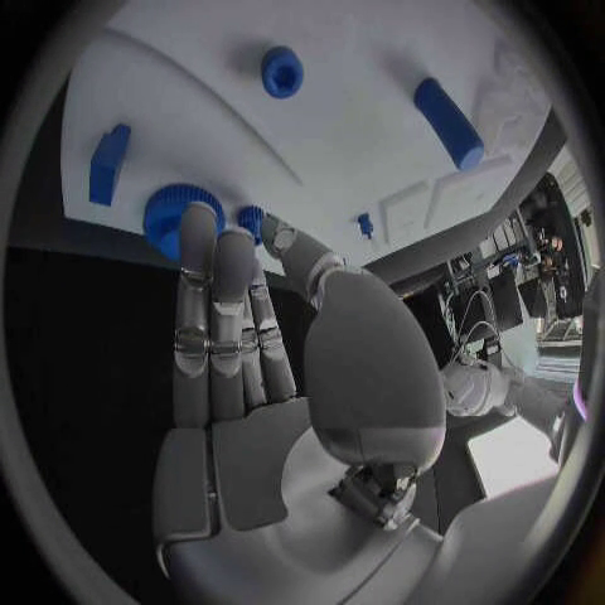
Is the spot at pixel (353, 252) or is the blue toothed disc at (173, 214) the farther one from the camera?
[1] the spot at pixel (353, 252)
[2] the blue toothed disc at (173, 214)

1

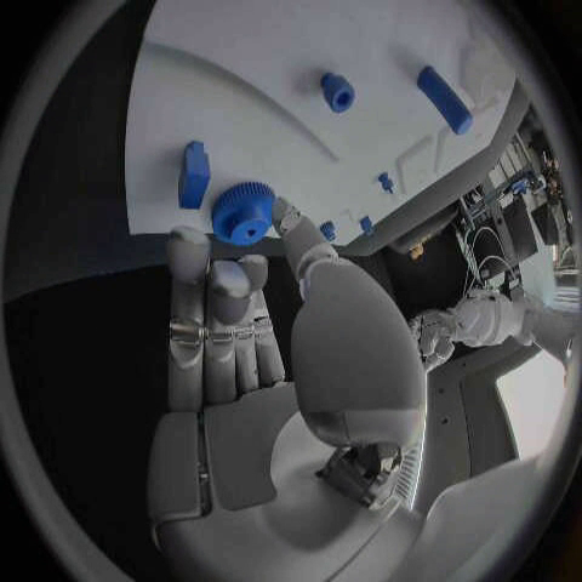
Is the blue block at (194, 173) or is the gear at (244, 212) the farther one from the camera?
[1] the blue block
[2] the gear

2

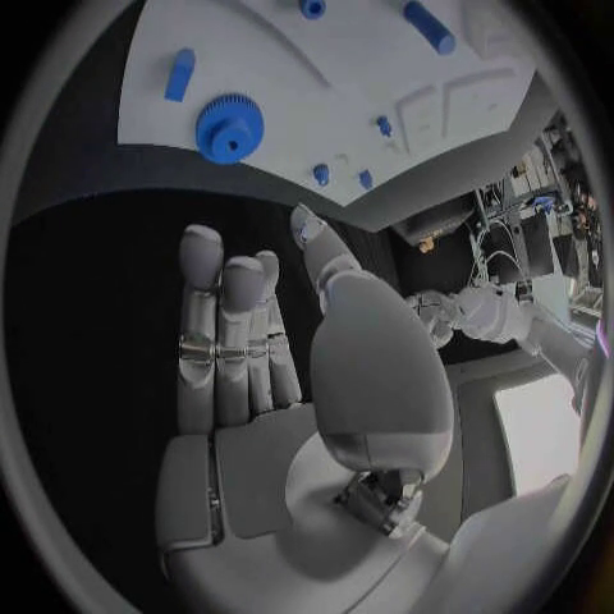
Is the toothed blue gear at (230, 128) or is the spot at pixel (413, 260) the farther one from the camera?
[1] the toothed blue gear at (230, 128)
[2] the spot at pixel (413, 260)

2

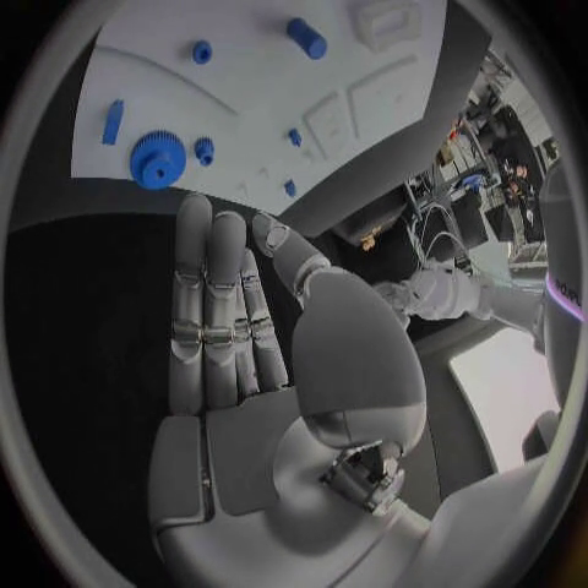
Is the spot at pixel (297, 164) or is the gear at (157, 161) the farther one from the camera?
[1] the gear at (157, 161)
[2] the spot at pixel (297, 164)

2

